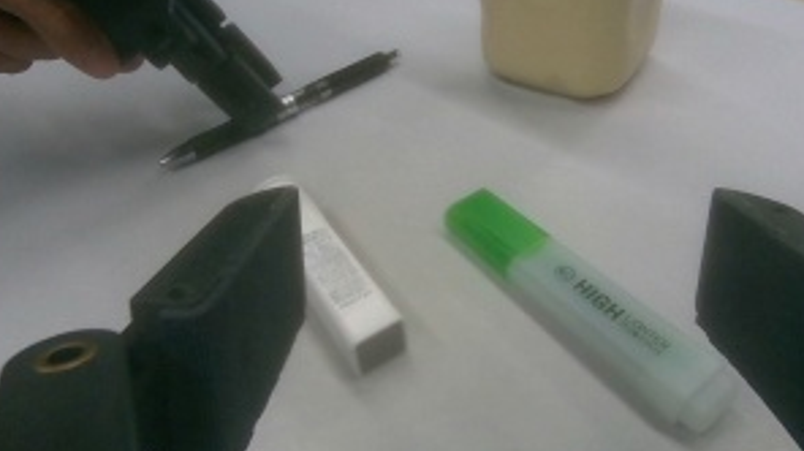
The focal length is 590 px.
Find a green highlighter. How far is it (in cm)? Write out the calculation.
Position in the image: (585, 313)
Endpoints: (445, 218), (722, 414)
Size in the image = √((722 - 445)² + (414 - 218)²) = 339 px
True size ≈ 11.8 cm
Distance from the camera = focal length × true size / size in the image = 590 × 11.8 / 339 = 20.5 cm
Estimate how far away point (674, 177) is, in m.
0.27
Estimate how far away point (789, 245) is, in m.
0.08
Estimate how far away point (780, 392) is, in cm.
8.1
